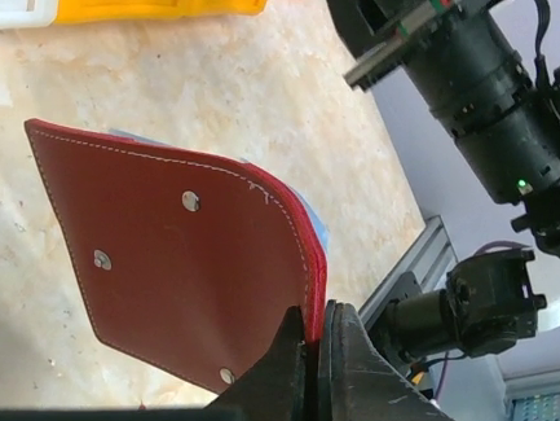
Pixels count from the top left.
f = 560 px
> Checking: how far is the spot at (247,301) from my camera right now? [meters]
0.176 m or so.
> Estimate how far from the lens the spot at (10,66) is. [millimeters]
About 307 mm from the camera.
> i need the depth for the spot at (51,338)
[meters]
Approximately 0.272 m.
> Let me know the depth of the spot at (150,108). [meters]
Estimated at 0.388 m.
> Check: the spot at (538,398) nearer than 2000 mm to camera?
Yep.
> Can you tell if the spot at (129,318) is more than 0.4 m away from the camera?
Nope.
